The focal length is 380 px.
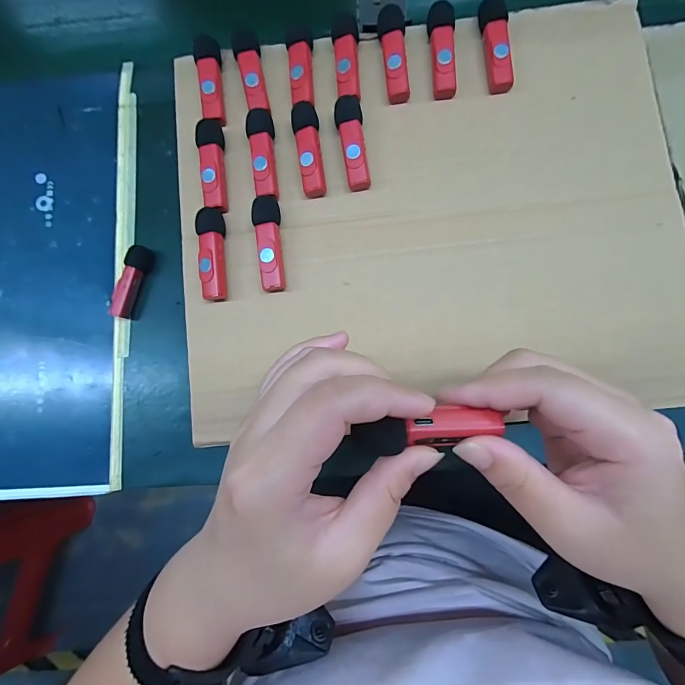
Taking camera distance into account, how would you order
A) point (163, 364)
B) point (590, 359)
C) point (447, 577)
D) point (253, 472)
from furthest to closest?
point (163, 364), point (447, 577), point (590, 359), point (253, 472)

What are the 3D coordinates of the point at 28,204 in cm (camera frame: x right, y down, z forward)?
(-29.0, -12.8, 35.5)

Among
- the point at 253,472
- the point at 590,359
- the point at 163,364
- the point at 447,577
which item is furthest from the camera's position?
the point at 163,364

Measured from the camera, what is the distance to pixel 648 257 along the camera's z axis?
10.35 inches

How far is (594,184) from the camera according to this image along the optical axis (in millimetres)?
272

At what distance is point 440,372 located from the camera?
0.861ft

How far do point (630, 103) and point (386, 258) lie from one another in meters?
0.21

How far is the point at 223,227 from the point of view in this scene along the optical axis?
272 mm

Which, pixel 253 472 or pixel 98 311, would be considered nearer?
pixel 253 472

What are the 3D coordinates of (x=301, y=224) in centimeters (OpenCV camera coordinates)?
(-2.9, -8.6, 27.7)

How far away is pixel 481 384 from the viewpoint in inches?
6.40

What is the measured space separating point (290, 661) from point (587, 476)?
176 mm

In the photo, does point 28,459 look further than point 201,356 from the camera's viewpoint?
Yes

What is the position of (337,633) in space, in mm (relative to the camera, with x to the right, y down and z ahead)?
(-3, 185, 244)

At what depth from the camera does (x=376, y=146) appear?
280mm

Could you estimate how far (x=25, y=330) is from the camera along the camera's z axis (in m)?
0.35

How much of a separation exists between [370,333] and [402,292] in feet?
0.12

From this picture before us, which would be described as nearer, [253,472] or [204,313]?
[253,472]

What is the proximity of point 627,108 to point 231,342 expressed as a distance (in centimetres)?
33.1

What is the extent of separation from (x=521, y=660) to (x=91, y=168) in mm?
496

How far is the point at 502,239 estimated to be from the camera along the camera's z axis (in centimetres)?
26.9

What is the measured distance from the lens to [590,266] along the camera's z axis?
0.27m

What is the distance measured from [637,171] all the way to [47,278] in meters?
0.49
